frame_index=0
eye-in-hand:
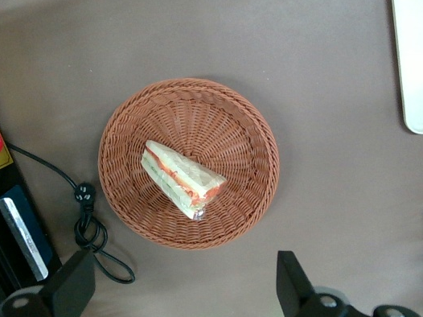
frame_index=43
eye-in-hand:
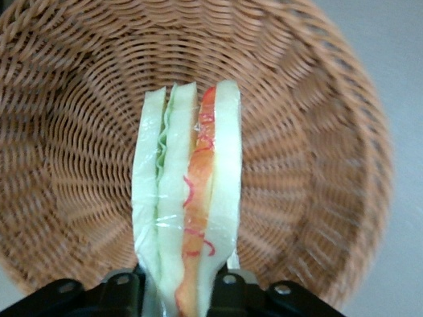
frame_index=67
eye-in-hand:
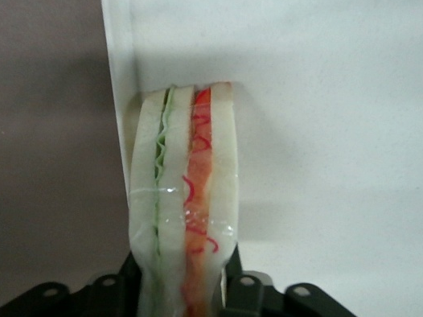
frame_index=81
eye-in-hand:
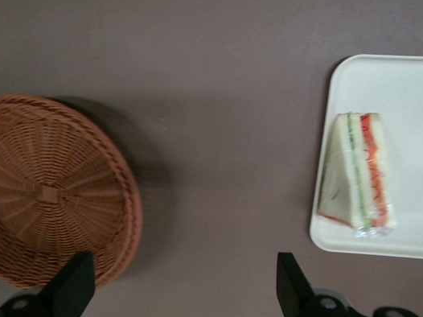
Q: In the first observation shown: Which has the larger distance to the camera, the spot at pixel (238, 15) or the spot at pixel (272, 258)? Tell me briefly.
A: That's the spot at pixel (272, 258).
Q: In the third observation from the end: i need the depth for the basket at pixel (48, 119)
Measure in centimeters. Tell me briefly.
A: I'd estimate 25.0 cm.
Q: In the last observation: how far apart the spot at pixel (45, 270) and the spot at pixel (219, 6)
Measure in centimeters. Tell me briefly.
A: That's roughly 45.3 cm.
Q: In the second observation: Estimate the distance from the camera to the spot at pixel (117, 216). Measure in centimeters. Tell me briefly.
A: Around 26.4 cm.
